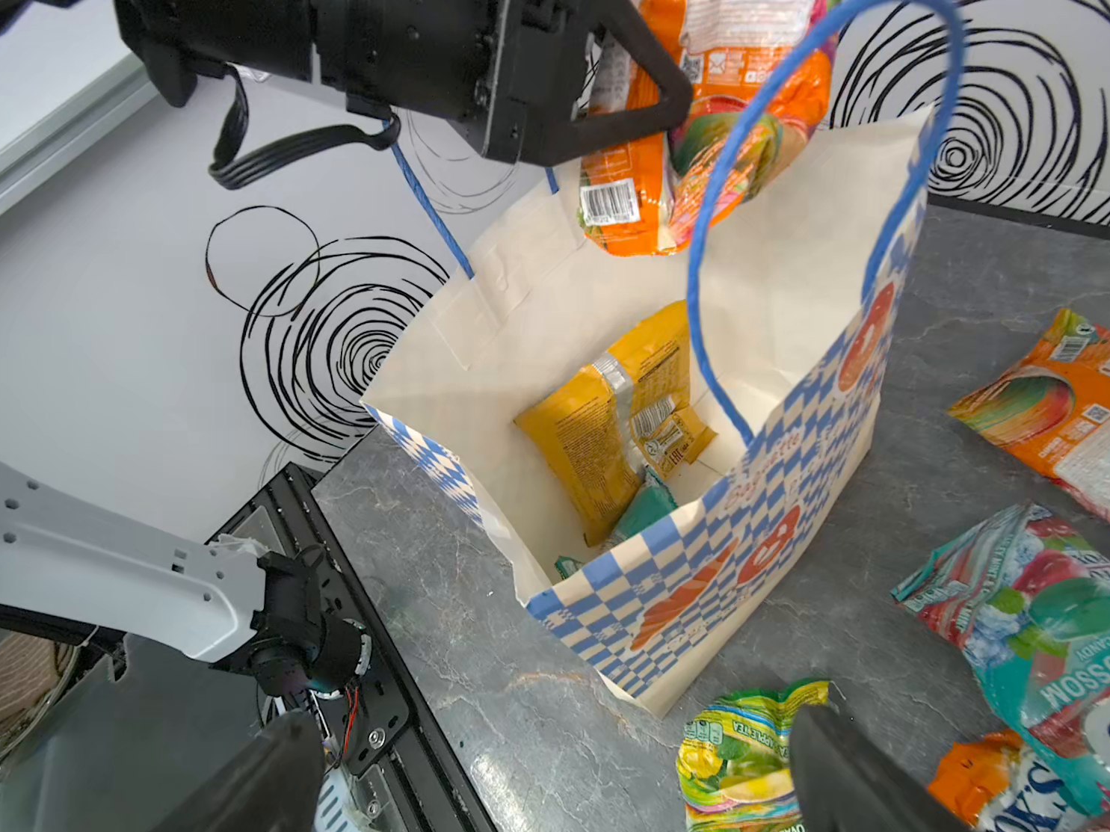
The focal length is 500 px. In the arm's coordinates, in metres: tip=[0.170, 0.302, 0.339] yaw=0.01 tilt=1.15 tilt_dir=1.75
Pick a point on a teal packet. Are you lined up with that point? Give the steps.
Teal packet: at (1100, 674)
Where the gripper would land if lowered vertically: (711, 812)
Error right in the picture ≈ 0.223 m
Error up in the picture ≈ 0.054 m
Picture right, in the arm's axes = (cos(yaw), sin(yaw)) = (cos(0.01), sin(0.01)) = (1.000, 0.010)
Picture up, in the arm's axes = (-sin(yaw), cos(yaw)) = (-0.010, 1.000)
Move = error right * picture right + error up * picture up = 0.223 * (1.000, 0.010) + 0.054 * (-0.010, 1.000) = (0.222, 0.056) m
New position = tip + move = (0.170, 0.302) + (0.222, 0.056) = (0.392, 0.358) m
Length of the move = sqrt(0.222^2 + 0.056^2) = 0.229 m
Lined up (within 0.02 m)? 0.229 >= 0.02, so no
